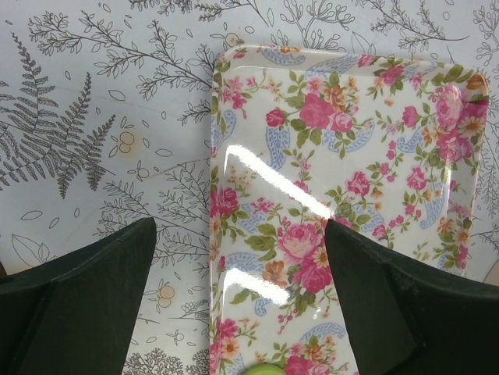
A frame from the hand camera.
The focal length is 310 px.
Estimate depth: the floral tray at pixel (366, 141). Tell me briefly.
About 22.9cm from the camera.
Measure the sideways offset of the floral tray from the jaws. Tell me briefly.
9.3cm right or so.
